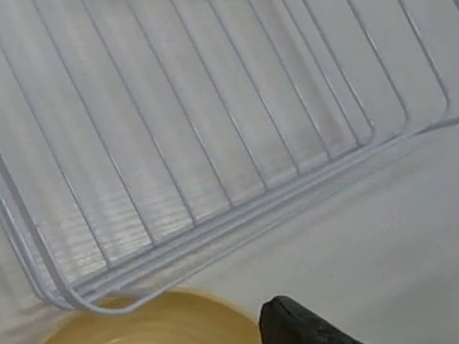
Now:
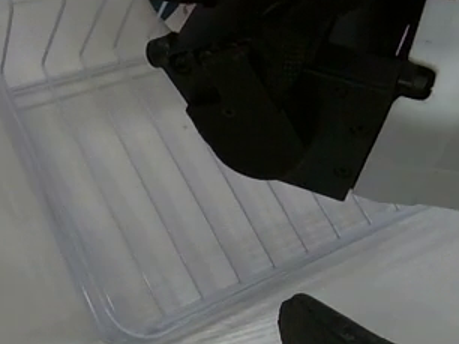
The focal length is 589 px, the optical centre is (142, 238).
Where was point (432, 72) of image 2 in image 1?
moved
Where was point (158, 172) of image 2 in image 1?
[99, 85]
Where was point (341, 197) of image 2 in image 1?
moved
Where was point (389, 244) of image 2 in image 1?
[345, 179]
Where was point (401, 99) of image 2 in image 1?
moved
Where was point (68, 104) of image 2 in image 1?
out of view
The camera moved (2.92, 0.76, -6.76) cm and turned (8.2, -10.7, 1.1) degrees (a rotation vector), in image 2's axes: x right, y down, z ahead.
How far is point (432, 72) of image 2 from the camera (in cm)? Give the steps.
Match in image 1: it moved, so can't triangulate
Depth: about 17.6 cm
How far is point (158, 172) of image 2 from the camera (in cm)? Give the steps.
Match in image 1: (99, 85)
Lens distortion: small
Without the rotation = (99, 85) rotated by (-8.2, 10.7, -1.1) degrees = (207, 172)
Disparity in x = 207 - 158 = 49 px
Pixels from centre = 207 - 142 = 65 px
Depth = (focal length * move right - pixels from centre * move ahead) / disparity = (589 * 2.92 - 65 * (-6.76)) / 49 = (1719.88 - (-439.4)) / 49 = 2159.28 / 49 = 44.1 cm
